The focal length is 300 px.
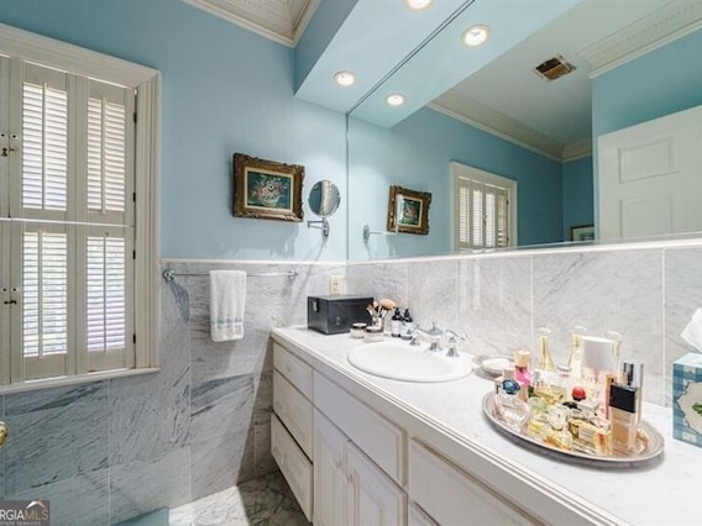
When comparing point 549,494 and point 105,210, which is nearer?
point 549,494

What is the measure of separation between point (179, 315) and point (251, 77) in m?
1.32

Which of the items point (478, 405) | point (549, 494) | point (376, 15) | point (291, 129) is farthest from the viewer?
point (291, 129)

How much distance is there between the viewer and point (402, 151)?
1630 millimetres

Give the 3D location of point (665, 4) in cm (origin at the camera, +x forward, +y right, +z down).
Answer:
(70, 78, -64)

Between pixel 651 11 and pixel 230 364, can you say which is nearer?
pixel 651 11

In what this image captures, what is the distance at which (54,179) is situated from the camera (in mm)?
1294

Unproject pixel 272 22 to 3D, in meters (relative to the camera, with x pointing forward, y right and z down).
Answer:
(1.72, -0.43, -1.35)

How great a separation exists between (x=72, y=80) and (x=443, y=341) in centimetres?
185

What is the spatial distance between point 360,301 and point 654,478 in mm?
1214

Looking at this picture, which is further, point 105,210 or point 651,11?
point 105,210

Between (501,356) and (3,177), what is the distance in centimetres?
192

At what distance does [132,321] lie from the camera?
1.42m

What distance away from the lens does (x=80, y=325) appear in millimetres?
1321

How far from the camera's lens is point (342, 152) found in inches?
77.0

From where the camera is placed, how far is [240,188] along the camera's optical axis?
1.62 metres

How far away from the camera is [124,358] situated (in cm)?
140

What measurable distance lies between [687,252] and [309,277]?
1556mm

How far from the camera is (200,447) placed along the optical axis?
154cm

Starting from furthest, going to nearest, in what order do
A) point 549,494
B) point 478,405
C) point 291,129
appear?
1. point 291,129
2. point 478,405
3. point 549,494

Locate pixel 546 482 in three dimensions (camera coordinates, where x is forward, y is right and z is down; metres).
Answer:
(0.42, 0.28, 0.32)

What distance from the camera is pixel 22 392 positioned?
123cm

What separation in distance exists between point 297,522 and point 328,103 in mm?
2224
